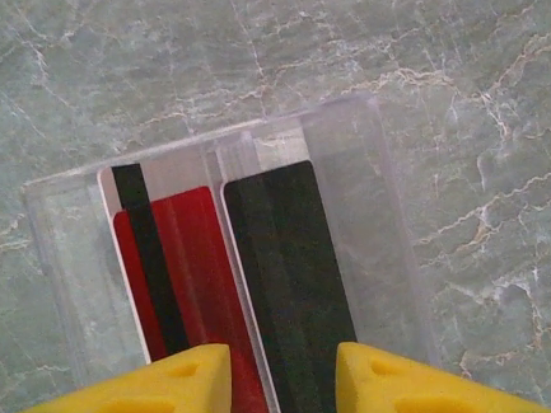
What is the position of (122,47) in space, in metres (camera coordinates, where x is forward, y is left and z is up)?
(0.182, 0.057, 0.059)

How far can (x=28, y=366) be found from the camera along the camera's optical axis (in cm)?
19.0

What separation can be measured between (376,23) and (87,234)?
13.5cm

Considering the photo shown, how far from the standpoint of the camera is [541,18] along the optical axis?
0.187 m

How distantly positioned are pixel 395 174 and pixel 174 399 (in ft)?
0.452

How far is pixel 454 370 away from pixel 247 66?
0.467 feet

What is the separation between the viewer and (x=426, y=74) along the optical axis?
7.36 inches

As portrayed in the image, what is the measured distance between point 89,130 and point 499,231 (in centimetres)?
16.1

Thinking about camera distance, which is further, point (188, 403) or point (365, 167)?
point (365, 167)

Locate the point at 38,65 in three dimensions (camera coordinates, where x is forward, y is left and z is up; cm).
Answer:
(18.2, 8.8, 5.2)

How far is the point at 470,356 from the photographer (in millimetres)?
196

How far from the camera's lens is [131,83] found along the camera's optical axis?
0.601 ft

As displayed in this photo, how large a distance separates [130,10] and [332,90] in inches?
3.19

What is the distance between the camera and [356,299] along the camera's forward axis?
0.193 m

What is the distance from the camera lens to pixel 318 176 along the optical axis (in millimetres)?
188

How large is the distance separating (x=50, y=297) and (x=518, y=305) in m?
0.180

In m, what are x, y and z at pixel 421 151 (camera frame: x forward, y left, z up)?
(0.189, -0.056, 0.021)

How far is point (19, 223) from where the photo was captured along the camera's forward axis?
0.610 ft

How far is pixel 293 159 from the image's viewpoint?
18.7 centimetres

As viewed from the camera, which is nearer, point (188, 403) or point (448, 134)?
point (188, 403)
